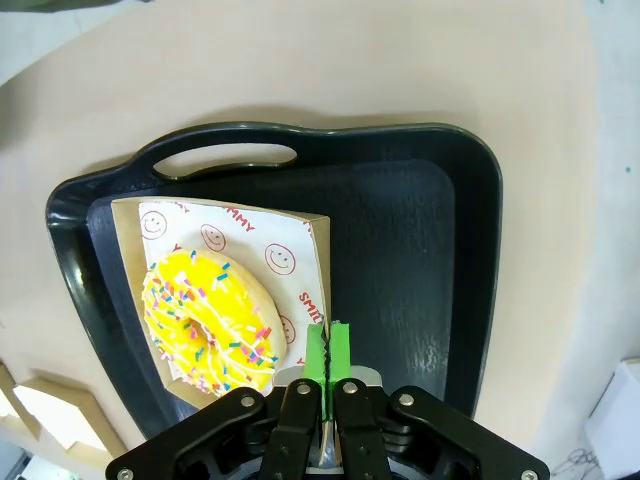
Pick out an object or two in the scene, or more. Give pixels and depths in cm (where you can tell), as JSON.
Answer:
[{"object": "black tray", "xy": [420, 249], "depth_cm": 20.0}, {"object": "cardboard box", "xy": [123, 241]}, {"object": "yellow donut", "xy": [241, 300], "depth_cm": 16.2}]

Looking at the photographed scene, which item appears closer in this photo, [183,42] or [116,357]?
[183,42]

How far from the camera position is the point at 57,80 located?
0.189m

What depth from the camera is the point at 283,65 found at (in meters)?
0.174

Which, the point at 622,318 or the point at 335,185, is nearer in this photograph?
the point at 335,185

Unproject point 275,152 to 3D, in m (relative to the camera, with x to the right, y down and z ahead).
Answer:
(-0.024, -0.051, 0.186)

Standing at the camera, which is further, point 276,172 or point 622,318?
point 622,318

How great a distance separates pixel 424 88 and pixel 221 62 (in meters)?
0.111

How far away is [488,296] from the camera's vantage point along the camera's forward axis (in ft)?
0.597

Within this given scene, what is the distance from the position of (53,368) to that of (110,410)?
85mm

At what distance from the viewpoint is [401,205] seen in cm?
19.2

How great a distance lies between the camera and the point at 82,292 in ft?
0.753

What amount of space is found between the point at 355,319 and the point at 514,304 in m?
0.105

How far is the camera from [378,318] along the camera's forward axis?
0.725ft

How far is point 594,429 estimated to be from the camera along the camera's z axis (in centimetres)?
131.4

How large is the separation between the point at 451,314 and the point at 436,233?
0.181 ft

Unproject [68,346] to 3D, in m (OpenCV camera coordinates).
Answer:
(-0.255, 0.099, 0.292)

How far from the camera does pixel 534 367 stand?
0.748 ft
